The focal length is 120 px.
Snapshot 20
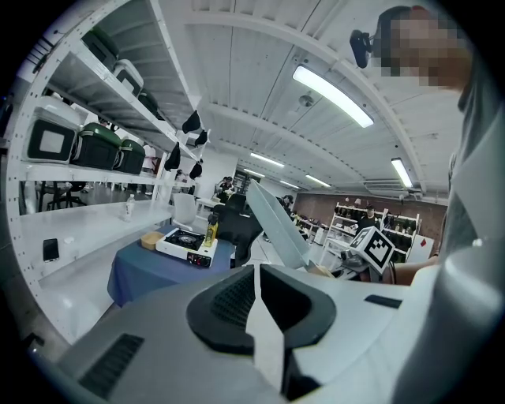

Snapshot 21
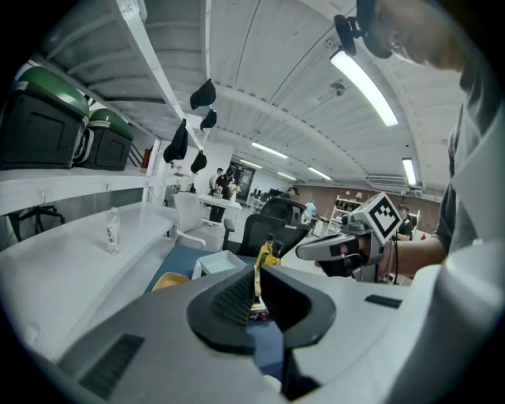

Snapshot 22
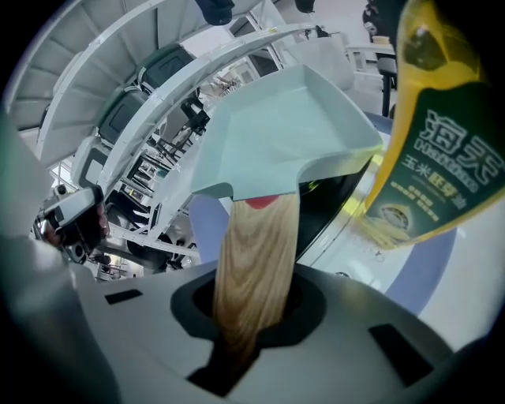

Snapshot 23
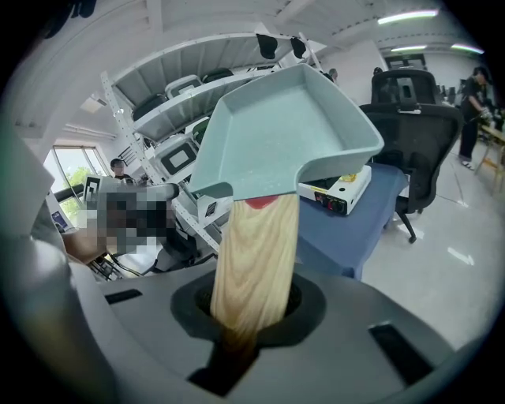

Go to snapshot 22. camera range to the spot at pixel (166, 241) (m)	0.99
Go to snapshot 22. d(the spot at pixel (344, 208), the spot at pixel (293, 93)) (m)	0.19
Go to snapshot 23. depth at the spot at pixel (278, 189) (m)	0.08
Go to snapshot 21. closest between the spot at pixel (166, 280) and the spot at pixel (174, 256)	spot at pixel (166, 280)
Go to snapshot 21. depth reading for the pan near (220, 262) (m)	0.50
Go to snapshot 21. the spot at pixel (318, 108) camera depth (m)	1.63
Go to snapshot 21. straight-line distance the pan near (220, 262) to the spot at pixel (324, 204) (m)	5.12
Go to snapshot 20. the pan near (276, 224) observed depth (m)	0.20
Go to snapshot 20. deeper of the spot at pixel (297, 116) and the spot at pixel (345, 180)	spot at pixel (345, 180)
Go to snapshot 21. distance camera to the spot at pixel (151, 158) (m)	1.19
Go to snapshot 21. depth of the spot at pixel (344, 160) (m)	2.72
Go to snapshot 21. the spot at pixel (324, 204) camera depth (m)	4.58
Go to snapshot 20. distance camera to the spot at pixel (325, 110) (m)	1.50
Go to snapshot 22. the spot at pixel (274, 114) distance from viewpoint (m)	0.15
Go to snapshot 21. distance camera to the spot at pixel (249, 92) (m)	1.78
